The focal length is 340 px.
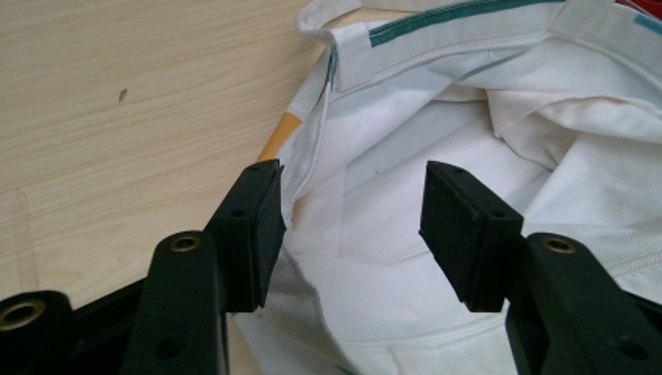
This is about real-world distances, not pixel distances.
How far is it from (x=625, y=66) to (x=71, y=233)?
406 mm

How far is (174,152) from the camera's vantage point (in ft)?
0.847

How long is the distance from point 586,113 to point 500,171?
0.066 metres

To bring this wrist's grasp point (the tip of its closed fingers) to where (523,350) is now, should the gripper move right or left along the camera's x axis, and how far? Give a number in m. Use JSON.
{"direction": "right", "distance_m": 0.030}

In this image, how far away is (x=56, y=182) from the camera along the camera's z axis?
23.9 cm

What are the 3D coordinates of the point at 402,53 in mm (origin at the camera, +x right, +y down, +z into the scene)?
(45, -83, 211)

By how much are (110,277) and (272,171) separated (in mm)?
168

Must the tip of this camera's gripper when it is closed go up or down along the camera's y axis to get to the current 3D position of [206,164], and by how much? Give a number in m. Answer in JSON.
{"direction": "up", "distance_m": 0.023}

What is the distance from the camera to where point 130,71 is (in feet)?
0.979

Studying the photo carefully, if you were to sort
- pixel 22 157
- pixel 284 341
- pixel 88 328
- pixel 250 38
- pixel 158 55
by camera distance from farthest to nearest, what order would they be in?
pixel 250 38 > pixel 158 55 > pixel 22 157 > pixel 284 341 > pixel 88 328

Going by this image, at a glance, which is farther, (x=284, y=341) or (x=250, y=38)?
(x=250, y=38)

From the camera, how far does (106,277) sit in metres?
0.207

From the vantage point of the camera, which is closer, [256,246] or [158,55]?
[256,246]

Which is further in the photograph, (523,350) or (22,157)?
(22,157)

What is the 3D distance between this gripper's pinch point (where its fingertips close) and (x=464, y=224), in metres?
0.036

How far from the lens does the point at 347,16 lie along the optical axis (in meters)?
0.359

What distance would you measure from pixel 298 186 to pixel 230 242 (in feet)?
0.264

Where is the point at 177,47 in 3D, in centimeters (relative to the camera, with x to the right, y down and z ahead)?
(-14.4, -13.2, 31.8)

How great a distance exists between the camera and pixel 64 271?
0.681 ft

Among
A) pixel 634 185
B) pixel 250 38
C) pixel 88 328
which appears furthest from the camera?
pixel 250 38

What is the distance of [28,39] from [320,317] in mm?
380

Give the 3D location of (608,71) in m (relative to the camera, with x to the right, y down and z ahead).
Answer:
(0.210, -0.087, 0.252)

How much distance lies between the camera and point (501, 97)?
26.2 cm

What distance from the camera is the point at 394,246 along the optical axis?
0.227 meters

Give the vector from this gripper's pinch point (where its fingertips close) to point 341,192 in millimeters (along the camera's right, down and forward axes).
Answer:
(-2, -2, 130)

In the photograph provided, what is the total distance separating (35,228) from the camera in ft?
0.723

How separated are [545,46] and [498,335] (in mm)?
213
